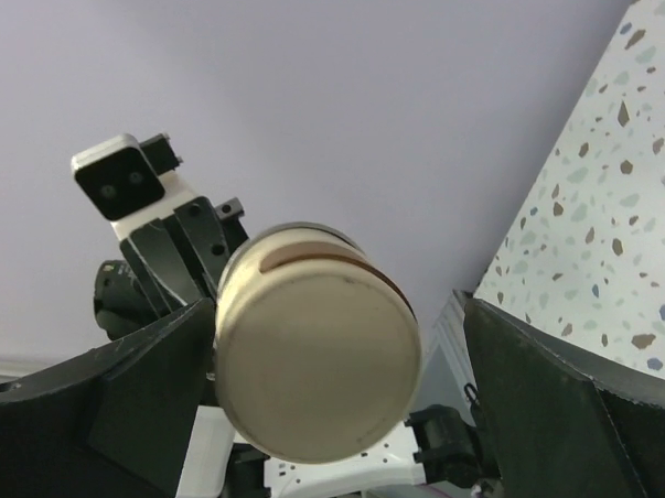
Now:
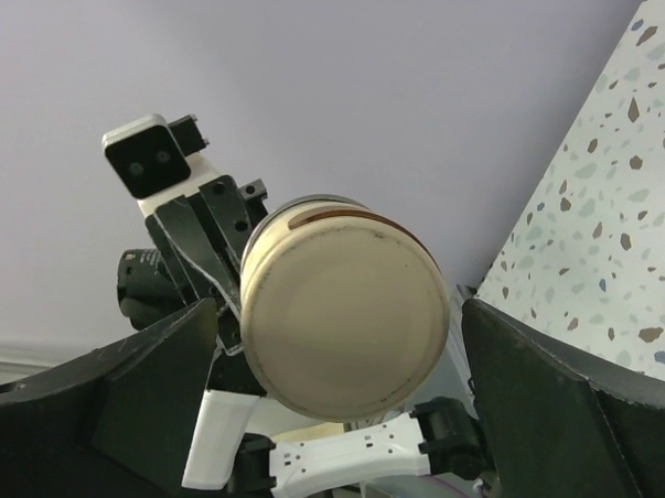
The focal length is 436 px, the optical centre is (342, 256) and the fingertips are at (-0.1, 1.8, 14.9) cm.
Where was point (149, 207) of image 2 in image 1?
[123, 230]
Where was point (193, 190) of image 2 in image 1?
[168, 211]
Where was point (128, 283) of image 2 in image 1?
[105, 295]
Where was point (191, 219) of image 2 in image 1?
[166, 244]
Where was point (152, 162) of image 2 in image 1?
[125, 183]
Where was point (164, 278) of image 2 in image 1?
[141, 296]
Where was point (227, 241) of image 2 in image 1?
[204, 267]
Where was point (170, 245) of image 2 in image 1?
[146, 269]
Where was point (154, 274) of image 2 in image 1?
[132, 289]
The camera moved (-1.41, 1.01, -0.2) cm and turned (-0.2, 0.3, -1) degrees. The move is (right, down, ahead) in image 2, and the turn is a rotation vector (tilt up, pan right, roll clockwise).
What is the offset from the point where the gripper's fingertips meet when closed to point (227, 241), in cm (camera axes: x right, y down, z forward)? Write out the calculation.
In image 1: (204, 267)
Lens distortion: small
Corrected for the turn = (204, 267) rotated by (0.2, -0.3, 1) degrees = (201, 263)
Parallax in x = 201 - 227 = -26 px
Pixels from centre = 201 - 342 = -141 px
Depth = (focal length × move right - pixels from centre × move ahead) / parallax = (436 × (-1.41) - (-141) × (-0.2)) / (-26) = (-614.76 - 28.2) / (-26) = -642.96 / (-26) = 24.7 cm
Right of the camera = (x - centre x) × depth / focal length = (227 - 342) × 24.7 / 436 = -6.5 cm
Down from the camera = (y - centre y) × depth / focal length = (241 - 256) × 24.7 / 436 = -0.8 cm
Offset = (right, down, depth) - fingertips = (-6.5, -0.8, 24.7) - (-0.1, 1.8, 14.9) = (-6.4, -2.6, 9.8) cm
If I closed now, would that point be between the fingertips? no
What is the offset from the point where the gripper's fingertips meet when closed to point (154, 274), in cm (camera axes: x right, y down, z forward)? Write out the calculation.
In image 1: (132, 289)
Lens distortion: small, but the shift is too small to rely on once the turn is undone
Depth by eye ≈ 33.3 cm
Right of the camera = (x - centre x) × depth / focal length = (154 - 342) × 33.3 / 436 = -14.4 cm
Down from the camera = (y - centre y) × depth / focal length = (274 - 256) × 33.3 / 436 = 1.4 cm
Offset = (right, down, depth) - fingertips = (-14.4, 1.4, 33.3) - (-0.1, 1.8, 14.9) = (-14.3, -0.4, 18.4) cm
If I closed now, would that point be between the fingertips? no
